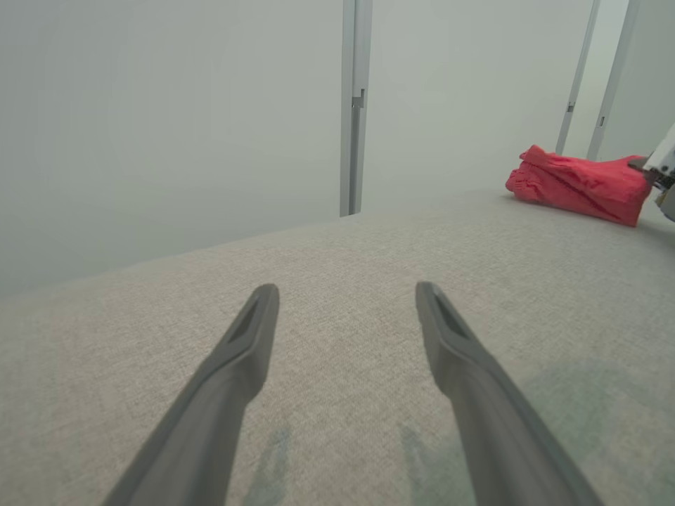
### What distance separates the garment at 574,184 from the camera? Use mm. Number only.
399

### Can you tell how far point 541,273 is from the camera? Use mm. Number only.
244

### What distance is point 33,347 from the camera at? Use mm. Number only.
171

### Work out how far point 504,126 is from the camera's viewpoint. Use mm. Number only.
1013

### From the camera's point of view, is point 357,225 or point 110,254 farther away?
point 110,254

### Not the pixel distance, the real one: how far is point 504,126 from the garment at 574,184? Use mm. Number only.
712

